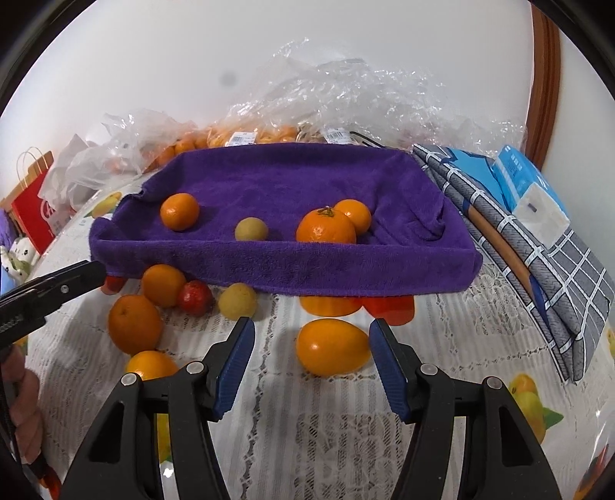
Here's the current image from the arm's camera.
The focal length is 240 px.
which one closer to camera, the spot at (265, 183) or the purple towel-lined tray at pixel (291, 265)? The nearer one is the purple towel-lined tray at pixel (291, 265).
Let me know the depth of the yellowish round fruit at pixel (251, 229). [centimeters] Roughly 17.5 cm.
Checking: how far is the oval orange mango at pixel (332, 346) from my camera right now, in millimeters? Somewhere near 104 mm.
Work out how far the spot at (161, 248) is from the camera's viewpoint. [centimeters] Looks like 14.8 cm.
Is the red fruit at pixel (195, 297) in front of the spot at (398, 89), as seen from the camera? yep
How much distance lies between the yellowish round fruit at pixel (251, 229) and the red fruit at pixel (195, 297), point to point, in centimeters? Around 6.6 cm.
